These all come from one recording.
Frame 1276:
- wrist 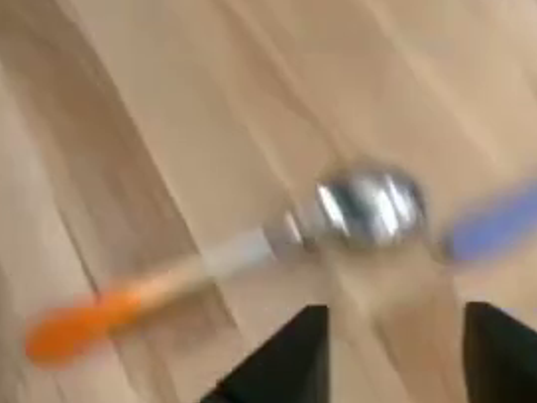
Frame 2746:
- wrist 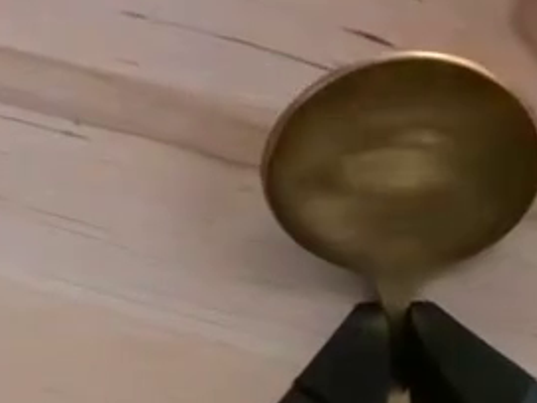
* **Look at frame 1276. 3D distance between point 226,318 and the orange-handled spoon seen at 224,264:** 0.023 m
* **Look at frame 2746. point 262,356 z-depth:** 0.115 m
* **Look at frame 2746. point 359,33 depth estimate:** 0.094 m
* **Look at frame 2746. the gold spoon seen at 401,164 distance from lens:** 0.091 m
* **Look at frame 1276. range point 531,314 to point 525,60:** 0.140 m
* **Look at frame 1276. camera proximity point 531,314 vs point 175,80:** point 531,314
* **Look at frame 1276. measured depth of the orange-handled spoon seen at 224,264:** 0.261 m
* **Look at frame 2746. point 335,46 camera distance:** 0.096 m
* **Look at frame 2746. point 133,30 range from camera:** 0.104 m
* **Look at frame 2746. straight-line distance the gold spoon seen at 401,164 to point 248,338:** 0.044 m
